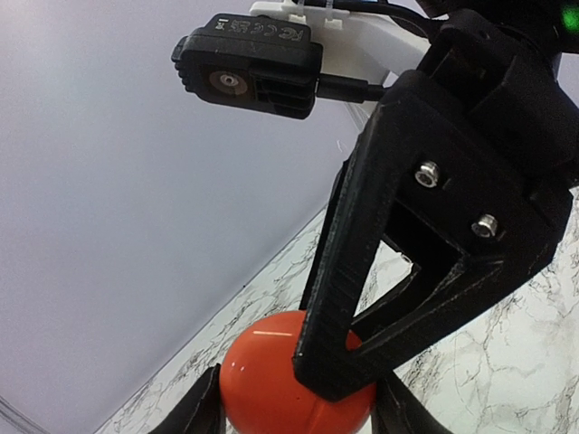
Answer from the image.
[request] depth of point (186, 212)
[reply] 62.2cm, roughly.
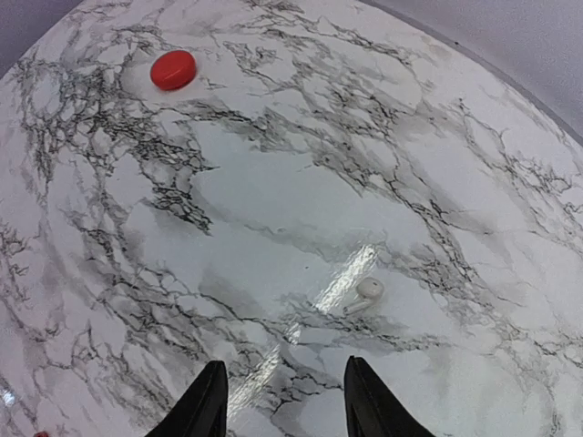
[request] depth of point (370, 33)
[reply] 29.8cm, roughly.
